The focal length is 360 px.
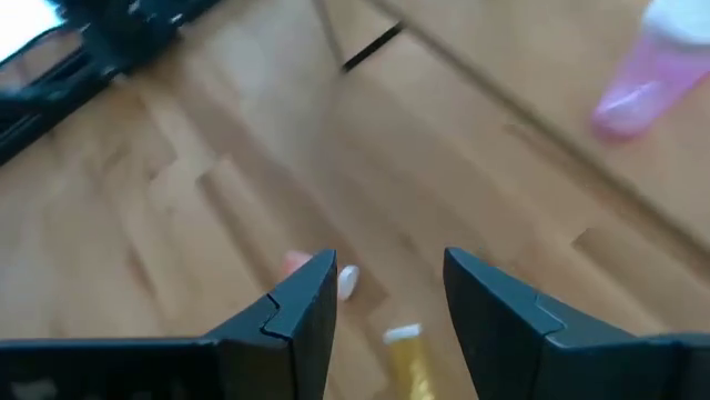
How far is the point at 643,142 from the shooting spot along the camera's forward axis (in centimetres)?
15.7

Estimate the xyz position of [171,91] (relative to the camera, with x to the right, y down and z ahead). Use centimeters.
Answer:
(-23.6, -13.3, 44.0)

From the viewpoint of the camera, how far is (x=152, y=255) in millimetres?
362

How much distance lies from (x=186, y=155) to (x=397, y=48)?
0.859ft

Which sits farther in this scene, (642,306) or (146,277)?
(146,277)

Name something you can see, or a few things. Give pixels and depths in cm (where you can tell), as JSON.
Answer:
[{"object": "red bottle", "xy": [295, 261]}, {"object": "yellow bottle", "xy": [409, 356], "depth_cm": 28.1}]

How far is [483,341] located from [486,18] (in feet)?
0.601

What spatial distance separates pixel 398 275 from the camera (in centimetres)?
30.5

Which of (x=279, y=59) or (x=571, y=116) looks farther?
(x=279, y=59)

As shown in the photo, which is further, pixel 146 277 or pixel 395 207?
pixel 146 277

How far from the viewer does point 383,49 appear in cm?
39.5

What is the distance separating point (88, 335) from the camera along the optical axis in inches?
13.54

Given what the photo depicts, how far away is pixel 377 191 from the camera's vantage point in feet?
1.104

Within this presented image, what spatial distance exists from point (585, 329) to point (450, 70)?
0.349m

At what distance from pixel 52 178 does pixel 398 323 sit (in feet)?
1.463

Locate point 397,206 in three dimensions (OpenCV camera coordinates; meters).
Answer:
(0.032, 0.006, 0.327)

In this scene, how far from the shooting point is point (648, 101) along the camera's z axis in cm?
14.1

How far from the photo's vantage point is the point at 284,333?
59mm
